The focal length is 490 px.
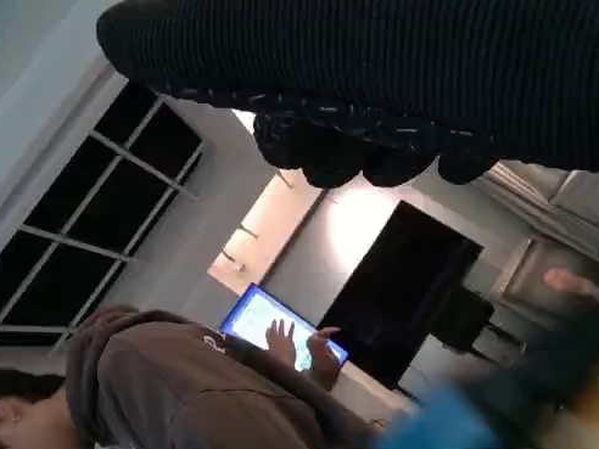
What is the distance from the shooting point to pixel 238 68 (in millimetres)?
86

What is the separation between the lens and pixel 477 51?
71mm

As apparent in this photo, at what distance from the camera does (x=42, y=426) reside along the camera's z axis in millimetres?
691

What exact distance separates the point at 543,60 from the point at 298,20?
0.038 metres

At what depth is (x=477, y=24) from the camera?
70mm

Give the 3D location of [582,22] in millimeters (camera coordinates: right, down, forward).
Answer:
(39, -28, 65)

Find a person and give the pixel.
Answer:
[189,417]

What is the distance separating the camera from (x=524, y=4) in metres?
0.068

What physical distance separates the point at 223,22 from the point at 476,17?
1.64 inches

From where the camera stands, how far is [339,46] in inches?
3.08

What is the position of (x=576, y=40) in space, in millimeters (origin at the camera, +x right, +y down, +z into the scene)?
(38, -26, 66)

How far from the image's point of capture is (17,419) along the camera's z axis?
2.282 ft

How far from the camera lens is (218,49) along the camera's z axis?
86 millimetres

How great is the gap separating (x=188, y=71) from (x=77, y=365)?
2.179ft
